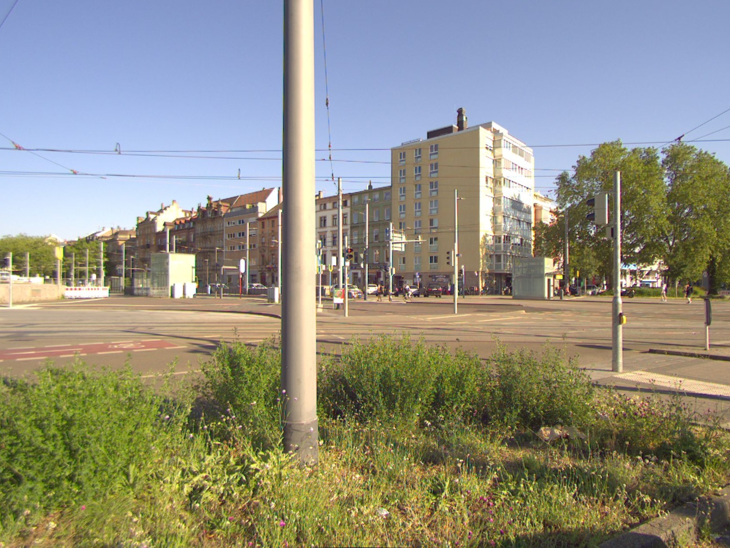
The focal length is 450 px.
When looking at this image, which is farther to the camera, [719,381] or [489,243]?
[489,243]

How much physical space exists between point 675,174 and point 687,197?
8569mm

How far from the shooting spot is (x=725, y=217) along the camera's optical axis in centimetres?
5562

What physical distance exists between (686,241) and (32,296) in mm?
69674

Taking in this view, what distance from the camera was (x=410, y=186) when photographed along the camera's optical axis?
232 ft

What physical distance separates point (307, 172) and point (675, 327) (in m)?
16.1

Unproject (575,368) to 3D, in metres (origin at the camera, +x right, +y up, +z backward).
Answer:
(3.79, -1.63, -8.10)

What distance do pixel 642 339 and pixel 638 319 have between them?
7.46 meters

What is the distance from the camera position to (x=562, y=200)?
65.2 metres

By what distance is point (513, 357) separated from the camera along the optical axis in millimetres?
9316

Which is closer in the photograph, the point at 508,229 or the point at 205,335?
the point at 205,335

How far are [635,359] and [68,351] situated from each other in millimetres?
11672

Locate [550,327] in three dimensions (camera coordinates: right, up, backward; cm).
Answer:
(614, -168, -1485)

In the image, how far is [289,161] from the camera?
11.5ft

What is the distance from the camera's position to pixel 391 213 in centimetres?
7303

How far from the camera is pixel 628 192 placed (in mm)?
57238

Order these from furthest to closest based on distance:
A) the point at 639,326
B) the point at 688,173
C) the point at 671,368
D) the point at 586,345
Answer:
the point at 688,173
the point at 639,326
the point at 586,345
the point at 671,368

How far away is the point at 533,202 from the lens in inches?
3112

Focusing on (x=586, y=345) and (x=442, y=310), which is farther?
(x=442, y=310)

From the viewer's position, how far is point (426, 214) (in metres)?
68.7

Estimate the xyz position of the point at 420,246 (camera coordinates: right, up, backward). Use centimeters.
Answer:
(858, 408, -6916)

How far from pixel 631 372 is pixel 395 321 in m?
9.69

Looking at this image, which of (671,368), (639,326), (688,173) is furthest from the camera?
(688,173)
